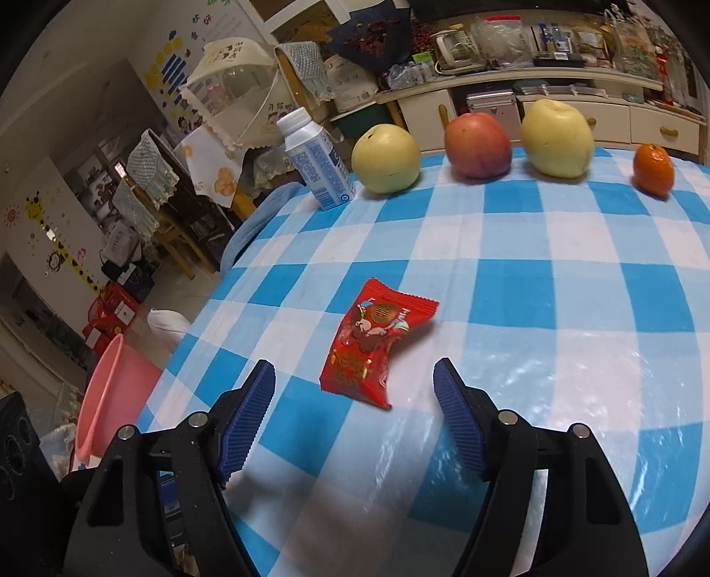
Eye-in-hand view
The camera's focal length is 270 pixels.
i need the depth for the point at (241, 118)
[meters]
1.034 m
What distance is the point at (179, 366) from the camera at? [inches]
10.4 in
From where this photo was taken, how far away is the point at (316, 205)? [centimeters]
37.7 cm
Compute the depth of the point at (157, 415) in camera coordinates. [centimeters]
22.4 cm
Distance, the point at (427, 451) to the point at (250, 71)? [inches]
72.4 in
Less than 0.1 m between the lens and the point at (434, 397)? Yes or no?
No
